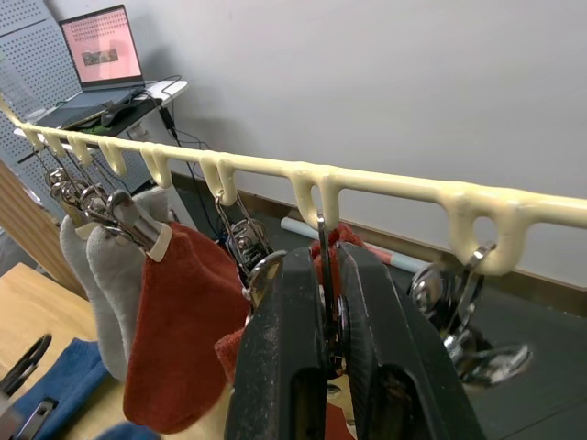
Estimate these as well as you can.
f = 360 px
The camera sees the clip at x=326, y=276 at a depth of 9.0 cm.
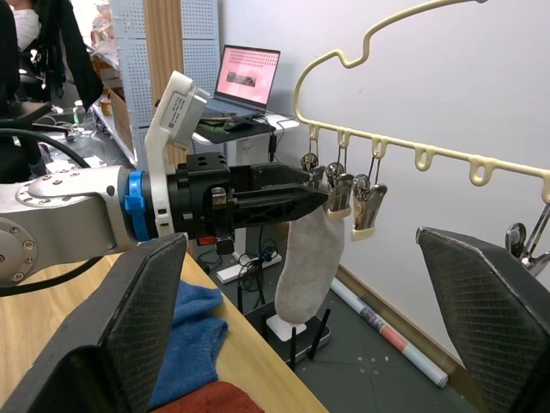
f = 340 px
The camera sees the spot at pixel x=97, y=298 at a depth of 6.5 cm.
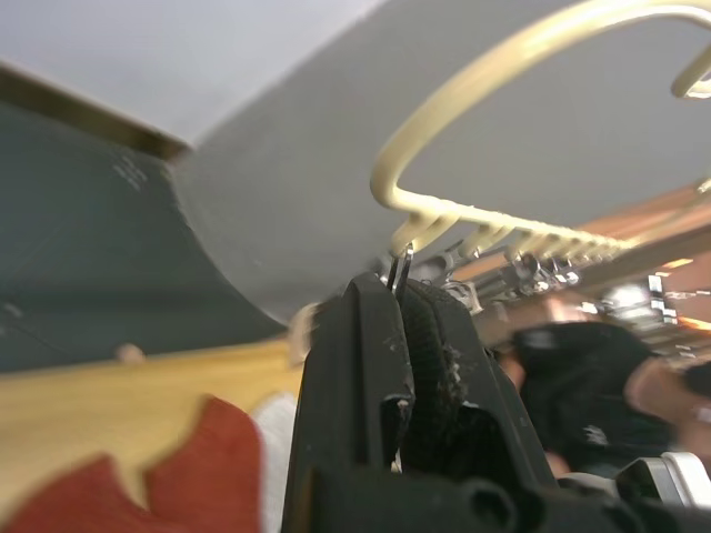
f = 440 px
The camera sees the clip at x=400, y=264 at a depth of 9.3 cm.
